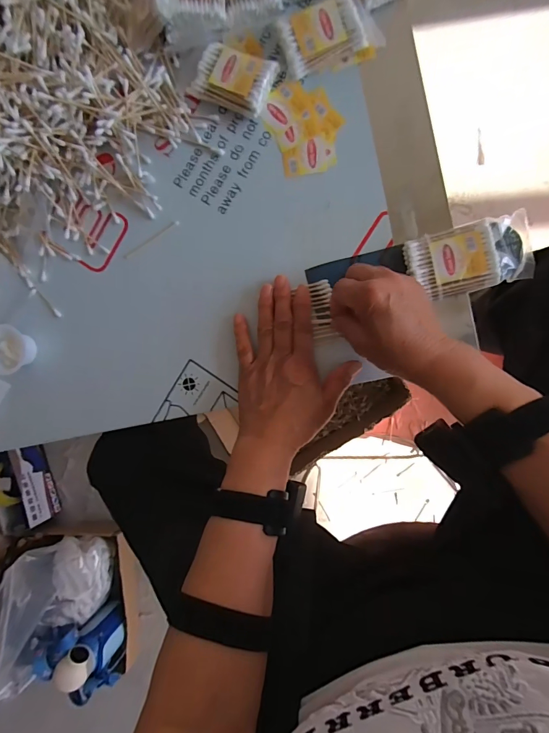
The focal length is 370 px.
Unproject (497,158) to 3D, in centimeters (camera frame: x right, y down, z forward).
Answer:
(45.9, -42.7, 76.2)

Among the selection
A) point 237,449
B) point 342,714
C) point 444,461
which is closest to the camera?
point 342,714

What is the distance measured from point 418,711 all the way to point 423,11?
3.826 ft

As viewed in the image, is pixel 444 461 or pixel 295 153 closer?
pixel 444 461

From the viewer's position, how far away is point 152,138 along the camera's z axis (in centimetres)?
39.6

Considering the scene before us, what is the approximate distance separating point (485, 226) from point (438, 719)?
0.352 meters

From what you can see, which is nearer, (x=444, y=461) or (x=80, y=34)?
(x=444, y=461)

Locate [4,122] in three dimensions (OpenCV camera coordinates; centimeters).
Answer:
(-25.2, -22.7, 34.5)

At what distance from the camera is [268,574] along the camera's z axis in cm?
29.3

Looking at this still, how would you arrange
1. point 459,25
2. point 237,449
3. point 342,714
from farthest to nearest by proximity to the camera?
1. point 459,25
2. point 237,449
3. point 342,714

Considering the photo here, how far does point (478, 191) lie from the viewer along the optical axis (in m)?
0.778

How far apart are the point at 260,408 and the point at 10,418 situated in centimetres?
30.7

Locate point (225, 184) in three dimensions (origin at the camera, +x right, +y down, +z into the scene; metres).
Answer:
(-0.052, -0.190, 0.388)

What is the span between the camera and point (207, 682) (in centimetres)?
24.2

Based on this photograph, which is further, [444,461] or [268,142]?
[268,142]

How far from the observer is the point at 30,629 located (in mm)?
698

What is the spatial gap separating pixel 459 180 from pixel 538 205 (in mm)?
169

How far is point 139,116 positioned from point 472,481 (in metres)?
0.469

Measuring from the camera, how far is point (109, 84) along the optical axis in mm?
374

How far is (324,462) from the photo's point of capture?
2.745 feet

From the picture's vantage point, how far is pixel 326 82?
14.79 inches

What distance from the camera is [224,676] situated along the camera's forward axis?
0.249 meters

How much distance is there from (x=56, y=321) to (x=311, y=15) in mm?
404
